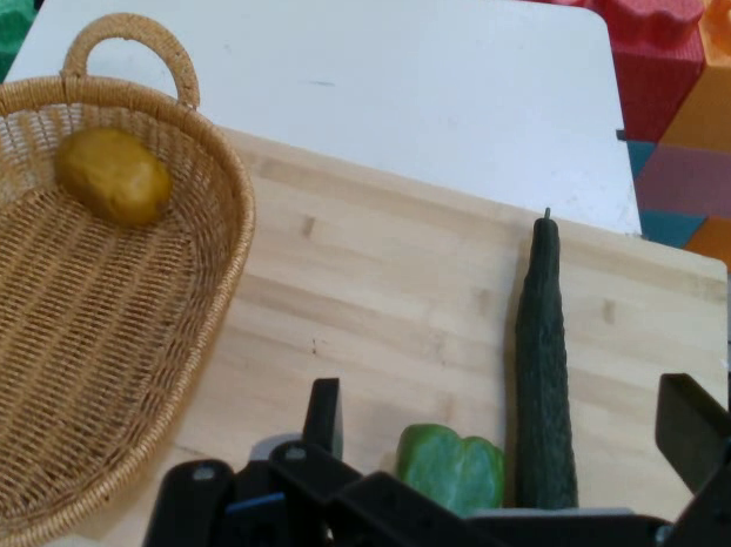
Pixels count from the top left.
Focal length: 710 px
Give me the depth of the potato seen at (112, 173).
51.9 cm

The spot at (550, 411) closer than the basket seen at (216, 245)? (Y/N)
Y

What's the range from the camera to the pepper seen at (450, 465)?
41.4 cm

How much farther from the viewer is the spot at (328, 173) than the spot at (355, 336)?
8.7 cm

